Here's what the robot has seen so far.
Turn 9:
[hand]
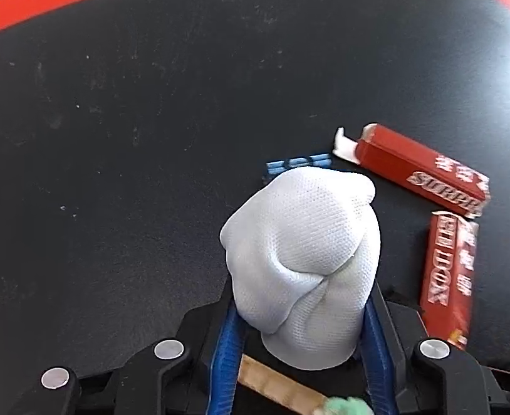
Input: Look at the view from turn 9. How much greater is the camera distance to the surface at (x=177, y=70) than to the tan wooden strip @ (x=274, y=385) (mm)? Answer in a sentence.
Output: Subtracting the depth of the tan wooden strip @ (x=274, y=385) from that of the surface at (x=177, y=70) gives 91 mm.
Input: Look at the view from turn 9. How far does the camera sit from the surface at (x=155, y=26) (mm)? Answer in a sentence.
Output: Measured from the camera, the surface at (x=155, y=26) is 266 mm away.
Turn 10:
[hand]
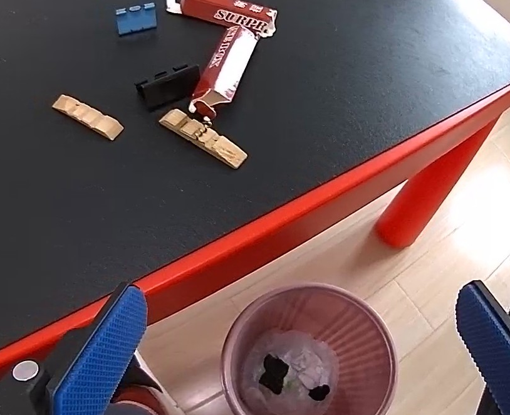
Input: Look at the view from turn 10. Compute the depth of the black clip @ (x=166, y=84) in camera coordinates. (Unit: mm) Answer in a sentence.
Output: The picture puts the black clip @ (x=166, y=84) at a depth of 231 mm.
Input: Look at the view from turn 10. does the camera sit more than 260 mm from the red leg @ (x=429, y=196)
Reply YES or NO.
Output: YES
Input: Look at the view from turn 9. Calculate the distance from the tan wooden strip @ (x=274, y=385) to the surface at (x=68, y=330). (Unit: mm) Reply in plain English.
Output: Straight-line distance, the tan wooden strip @ (x=274, y=385) to the surface at (x=68, y=330): 98 mm.
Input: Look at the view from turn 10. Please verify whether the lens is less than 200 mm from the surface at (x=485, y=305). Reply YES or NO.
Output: YES
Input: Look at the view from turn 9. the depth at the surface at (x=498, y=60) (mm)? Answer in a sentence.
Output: The surface at (x=498, y=60) appears at a camera distance of 278 mm.
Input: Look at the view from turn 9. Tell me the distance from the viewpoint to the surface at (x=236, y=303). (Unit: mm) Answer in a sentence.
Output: Measured from the camera, the surface at (x=236, y=303) is 102 mm away.
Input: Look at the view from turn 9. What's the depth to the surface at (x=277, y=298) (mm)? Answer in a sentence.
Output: As far as I can tell, the surface at (x=277, y=298) is 94 mm from the camera.
